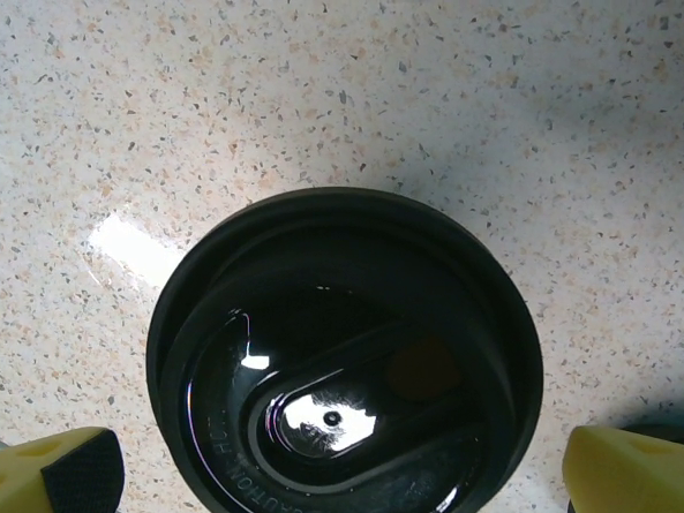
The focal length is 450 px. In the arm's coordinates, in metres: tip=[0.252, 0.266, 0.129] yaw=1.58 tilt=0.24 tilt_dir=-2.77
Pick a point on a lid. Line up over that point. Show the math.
Lid: pixel (344, 369)
Where the gripper would land: (339, 448)
Gap right in the image ≈ 0.001 m
Gap up in the image ≈ 0.019 m
Image right, in the arm's axes = (cos(yaw), sin(yaw)) = (cos(1.58), sin(1.58)) = (-0.009, 1.000)
Image up, in the arm's axes = (-sin(yaw), cos(yaw)) = (-1.000, -0.009)
Move = gap right · image right + gap up · image up = 0.001 · (-0.009, 1.000) + 0.019 · (-1.000, -0.009) = (-0.019, 0.001) m
Goal = tip + move = (0.252, 0.266) + (-0.019, 0.001) = (0.233, 0.267) m
Distance to move = √((-0.019)² + 0.001²) = 0.019 m
Lined up already (within 0.02 m)? 0.019 < 0.02, so yes
